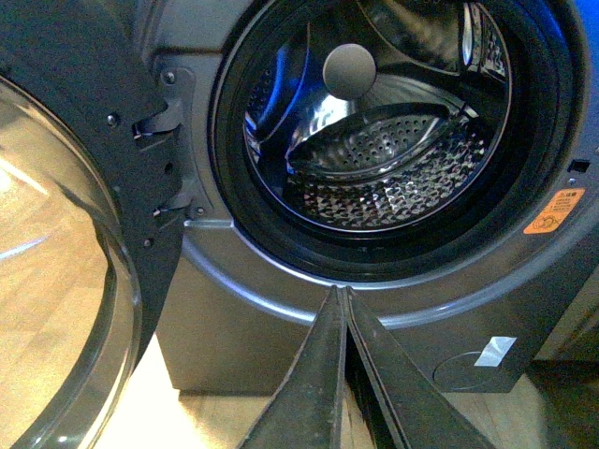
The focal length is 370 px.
Input: Which of these two is further from the camera: point (543, 140), point (276, 272)?
Output: point (276, 272)
Input: Which is closer to where the photo was taken from, point (372, 141) or point (552, 247)?
Output: point (552, 247)
Input: Where along the depth axis is point (350, 202), counting from the camera? No need to be exact.
Output: 33 inches
Input: Do you think point (267, 235) or point (342, 157) is closer to the camera?
Output: point (267, 235)
